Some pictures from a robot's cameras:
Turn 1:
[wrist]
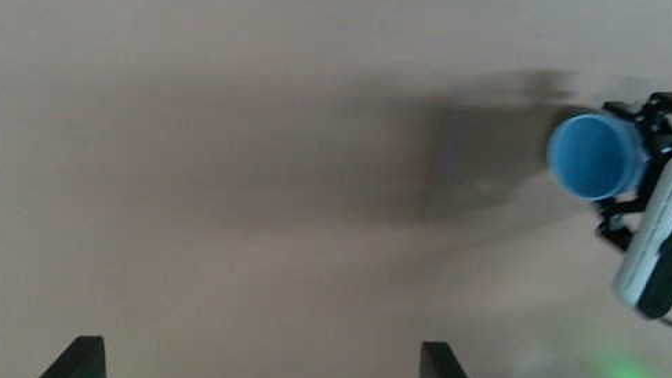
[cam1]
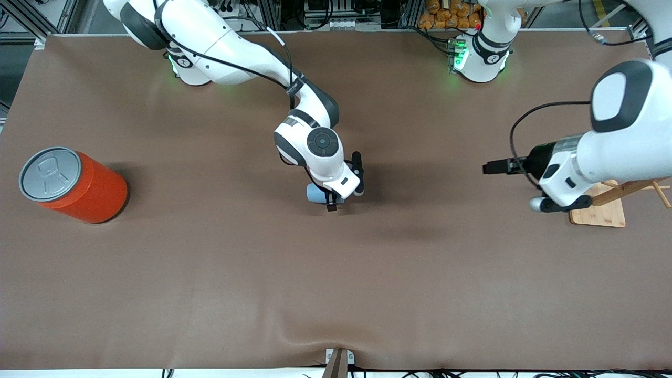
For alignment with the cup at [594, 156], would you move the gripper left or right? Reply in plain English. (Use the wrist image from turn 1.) Right.
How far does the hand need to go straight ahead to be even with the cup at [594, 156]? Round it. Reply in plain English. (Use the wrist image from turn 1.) 34 cm forward.
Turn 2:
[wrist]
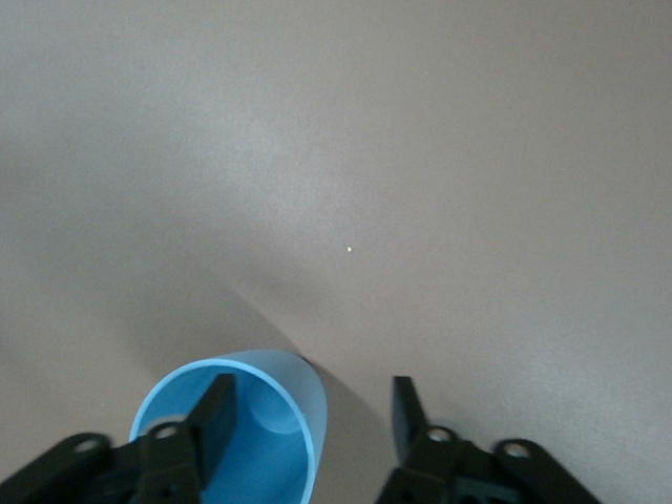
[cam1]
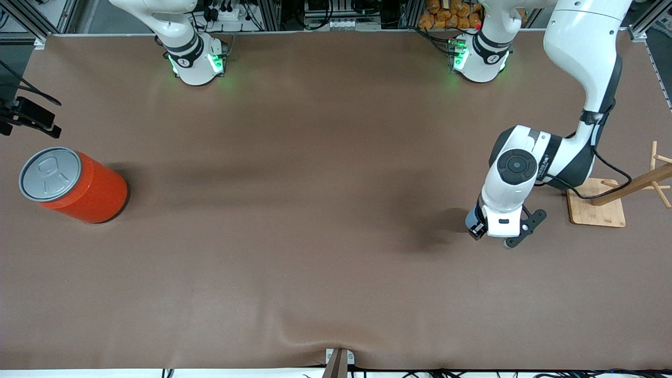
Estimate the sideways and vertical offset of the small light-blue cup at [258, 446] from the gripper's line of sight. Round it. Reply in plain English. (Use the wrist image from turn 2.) Just 4 cm left and 6 cm down.
